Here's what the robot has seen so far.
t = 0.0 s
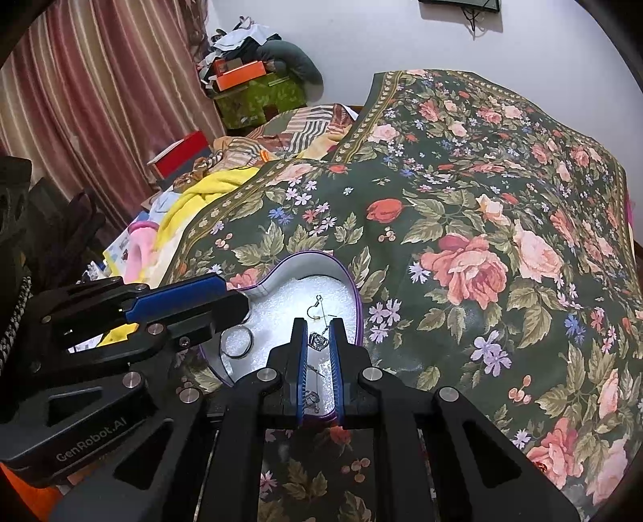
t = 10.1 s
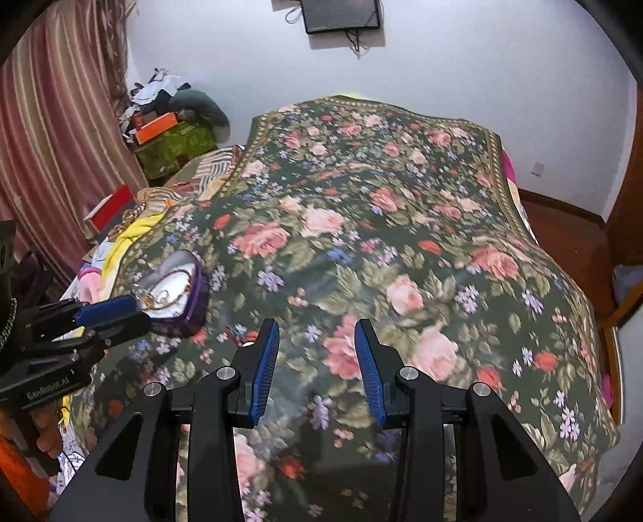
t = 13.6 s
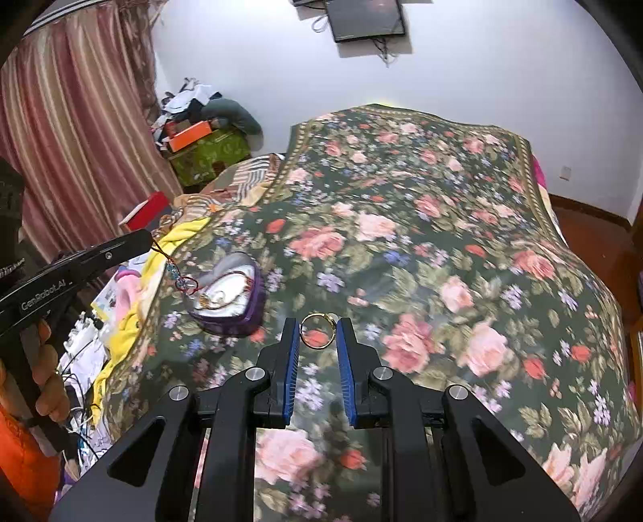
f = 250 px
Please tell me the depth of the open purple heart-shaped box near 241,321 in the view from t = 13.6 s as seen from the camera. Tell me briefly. Around 9.2 inches.
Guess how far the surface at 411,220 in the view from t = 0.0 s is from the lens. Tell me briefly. Roughly 6.6 inches.
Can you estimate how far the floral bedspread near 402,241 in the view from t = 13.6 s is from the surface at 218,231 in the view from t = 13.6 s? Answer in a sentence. I'd say 11.1 inches.
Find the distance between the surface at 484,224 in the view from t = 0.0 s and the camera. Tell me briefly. Somewhere near 6.0 inches.
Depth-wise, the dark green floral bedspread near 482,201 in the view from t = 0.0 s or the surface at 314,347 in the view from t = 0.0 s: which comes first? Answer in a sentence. It looks like the surface at 314,347 in the view from t = 0.0 s is nearer.
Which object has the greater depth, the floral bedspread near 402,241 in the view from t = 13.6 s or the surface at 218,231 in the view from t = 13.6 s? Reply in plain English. Looks like the surface at 218,231 in the view from t = 13.6 s.
